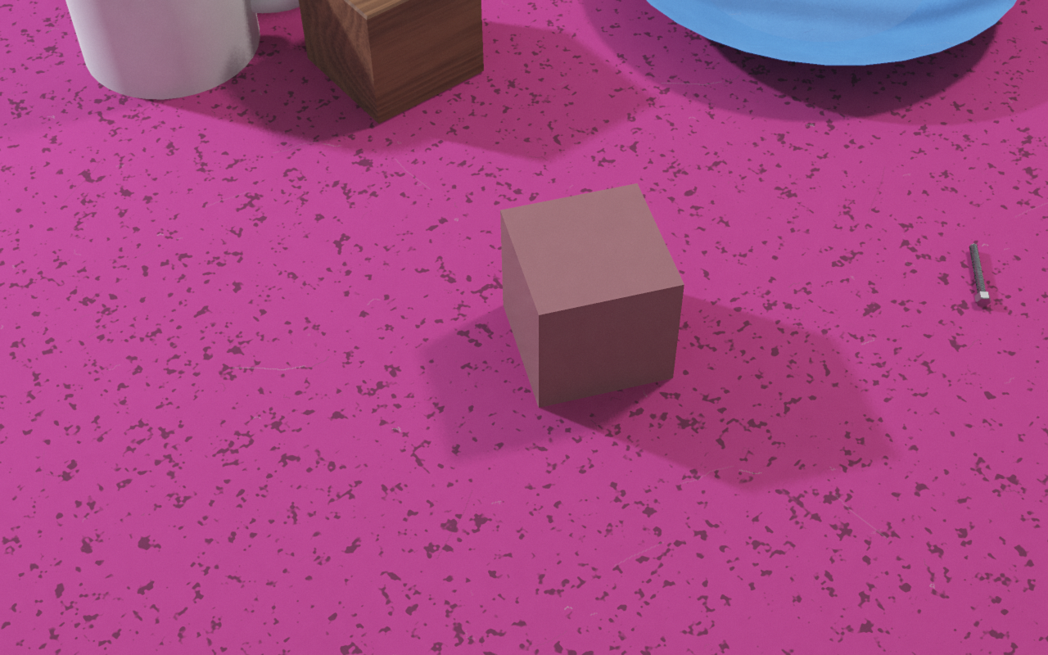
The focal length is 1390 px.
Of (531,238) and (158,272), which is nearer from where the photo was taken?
(531,238)

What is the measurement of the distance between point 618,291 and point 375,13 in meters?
0.158

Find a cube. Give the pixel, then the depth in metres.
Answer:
[589, 294], 0.430 metres

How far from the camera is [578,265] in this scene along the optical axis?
438mm

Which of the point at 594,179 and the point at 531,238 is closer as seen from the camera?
the point at 531,238

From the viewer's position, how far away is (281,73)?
57.3 centimetres

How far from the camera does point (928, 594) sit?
1.360 ft

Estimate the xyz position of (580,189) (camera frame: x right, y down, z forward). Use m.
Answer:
(0.022, -0.052, 0.527)

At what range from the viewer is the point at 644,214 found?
17.79 inches

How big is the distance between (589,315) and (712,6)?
21.7 cm

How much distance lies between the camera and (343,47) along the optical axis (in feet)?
1.777

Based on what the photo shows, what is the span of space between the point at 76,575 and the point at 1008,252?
13.32 inches

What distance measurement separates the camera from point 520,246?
0.443 m

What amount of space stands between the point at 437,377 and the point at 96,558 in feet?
0.405

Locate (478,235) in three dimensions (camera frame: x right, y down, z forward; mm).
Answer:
(-17, -34, 512)

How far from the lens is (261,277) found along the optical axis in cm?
49.9

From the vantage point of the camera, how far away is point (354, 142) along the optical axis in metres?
0.545

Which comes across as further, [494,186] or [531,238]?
[494,186]
